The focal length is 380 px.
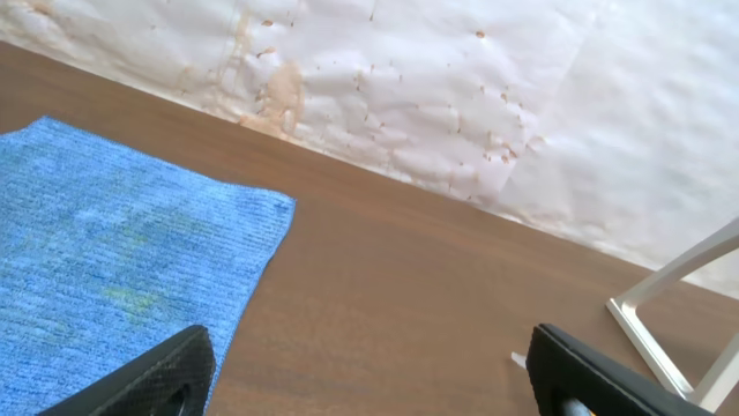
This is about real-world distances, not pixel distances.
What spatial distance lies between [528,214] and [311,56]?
1.458ft

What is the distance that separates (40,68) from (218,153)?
0.947ft

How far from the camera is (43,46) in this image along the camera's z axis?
1.840 feet

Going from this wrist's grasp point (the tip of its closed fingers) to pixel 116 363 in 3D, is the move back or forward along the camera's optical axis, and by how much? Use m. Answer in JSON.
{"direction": "forward", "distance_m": 0.137}

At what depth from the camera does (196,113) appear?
57.2 cm

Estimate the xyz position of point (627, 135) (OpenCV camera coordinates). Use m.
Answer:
(0.417, -0.115, 0.581)

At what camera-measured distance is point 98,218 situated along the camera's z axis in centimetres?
32.7

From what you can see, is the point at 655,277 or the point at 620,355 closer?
the point at 620,355

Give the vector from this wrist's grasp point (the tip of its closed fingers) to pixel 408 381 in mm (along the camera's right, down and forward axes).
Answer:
(38, 103, 204)

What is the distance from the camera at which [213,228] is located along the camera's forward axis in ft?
1.211

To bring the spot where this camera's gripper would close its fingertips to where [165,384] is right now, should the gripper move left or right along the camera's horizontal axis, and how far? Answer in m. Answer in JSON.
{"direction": "left", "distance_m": 0.042}

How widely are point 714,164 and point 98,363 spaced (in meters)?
0.836

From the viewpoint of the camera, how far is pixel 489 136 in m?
0.589

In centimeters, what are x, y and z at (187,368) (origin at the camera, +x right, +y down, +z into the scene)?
(-4.1, 3.8, 8.8)

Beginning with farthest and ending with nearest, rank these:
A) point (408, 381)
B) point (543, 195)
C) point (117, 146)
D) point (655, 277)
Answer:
point (543, 195), point (655, 277), point (117, 146), point (408, 381)

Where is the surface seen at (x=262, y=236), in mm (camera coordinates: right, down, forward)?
(-101, 28, 385)

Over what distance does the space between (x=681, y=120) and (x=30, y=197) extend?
0.825m

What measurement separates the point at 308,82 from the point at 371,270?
31.7 centimetres

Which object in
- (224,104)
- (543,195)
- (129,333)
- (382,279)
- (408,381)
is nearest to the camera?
(129,333)

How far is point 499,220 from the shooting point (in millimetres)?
637

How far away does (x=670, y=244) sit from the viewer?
0.669 m

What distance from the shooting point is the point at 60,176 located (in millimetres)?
354

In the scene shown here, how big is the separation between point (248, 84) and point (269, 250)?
316 millimetres

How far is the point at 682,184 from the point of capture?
61.5cm

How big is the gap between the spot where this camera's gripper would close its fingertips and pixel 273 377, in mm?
197

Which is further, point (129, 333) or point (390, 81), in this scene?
point (390, 81)

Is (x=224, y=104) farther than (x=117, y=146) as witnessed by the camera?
Yes
